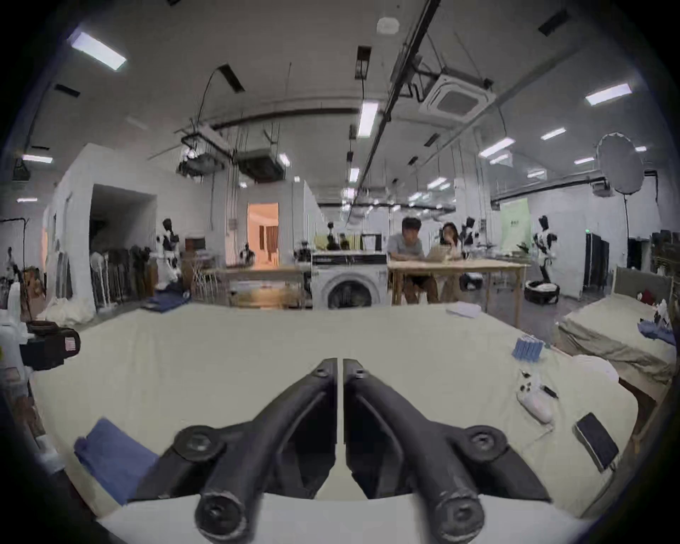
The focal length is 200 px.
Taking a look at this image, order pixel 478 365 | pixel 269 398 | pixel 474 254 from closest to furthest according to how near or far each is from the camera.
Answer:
pixel 269 398 < pixel 478 365 < pixel 474 254

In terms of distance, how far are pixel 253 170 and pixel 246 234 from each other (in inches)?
85.98

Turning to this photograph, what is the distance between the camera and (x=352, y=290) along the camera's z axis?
1559mm

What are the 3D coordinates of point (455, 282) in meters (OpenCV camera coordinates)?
(1.384, 0.128, 2.158)

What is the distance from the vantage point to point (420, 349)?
584 millimetres

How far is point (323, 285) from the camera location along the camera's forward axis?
4.977 ft

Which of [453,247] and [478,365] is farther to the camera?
[453,247]

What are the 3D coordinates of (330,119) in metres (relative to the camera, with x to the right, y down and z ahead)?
(-0.315, -4.960, 5.316)

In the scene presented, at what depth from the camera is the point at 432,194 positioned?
793.4cm

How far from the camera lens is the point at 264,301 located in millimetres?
1704

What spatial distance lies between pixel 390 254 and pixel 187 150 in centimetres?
611.4

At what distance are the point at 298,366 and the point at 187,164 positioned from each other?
250.41 inches

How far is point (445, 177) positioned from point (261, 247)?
738.0 cm

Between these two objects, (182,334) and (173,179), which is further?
(173,179)

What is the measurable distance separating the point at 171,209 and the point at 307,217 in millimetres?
4484

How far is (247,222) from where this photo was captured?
244.18 inches

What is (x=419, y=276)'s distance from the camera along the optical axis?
2244 mm

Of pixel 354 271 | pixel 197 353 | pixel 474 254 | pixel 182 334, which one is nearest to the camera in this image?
pixel 197 353

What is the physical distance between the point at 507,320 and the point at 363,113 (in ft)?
13.542

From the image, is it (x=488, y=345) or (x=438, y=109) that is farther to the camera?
(x=438, y=109)

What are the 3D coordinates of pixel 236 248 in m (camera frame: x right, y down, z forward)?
(-3.469, -0.779, 6.133)

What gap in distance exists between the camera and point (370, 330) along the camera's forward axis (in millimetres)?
759

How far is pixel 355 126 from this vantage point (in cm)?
582.9
